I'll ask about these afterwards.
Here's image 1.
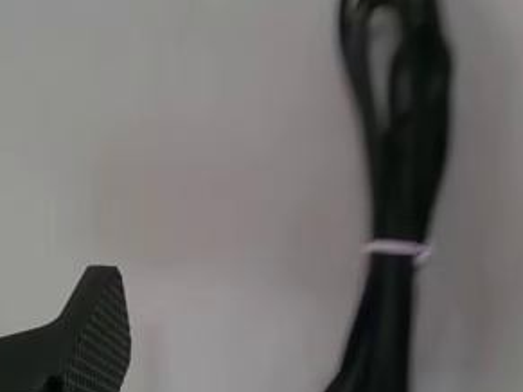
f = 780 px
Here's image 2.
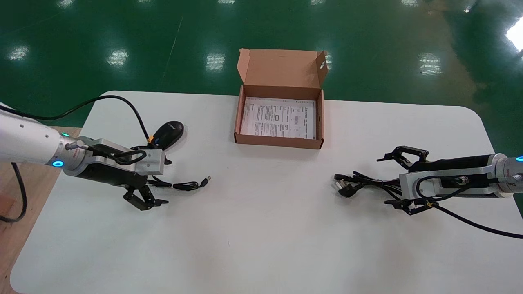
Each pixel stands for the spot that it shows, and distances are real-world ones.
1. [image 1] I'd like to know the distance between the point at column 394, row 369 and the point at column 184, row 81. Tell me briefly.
Looks like 8.6cm.
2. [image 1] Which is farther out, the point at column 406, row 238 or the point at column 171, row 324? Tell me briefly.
The point at column 171, row 324 is farther.
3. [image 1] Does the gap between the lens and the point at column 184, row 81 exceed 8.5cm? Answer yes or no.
yes
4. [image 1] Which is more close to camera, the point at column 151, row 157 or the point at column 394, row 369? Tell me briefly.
The point at column 394, row 369, it seems.
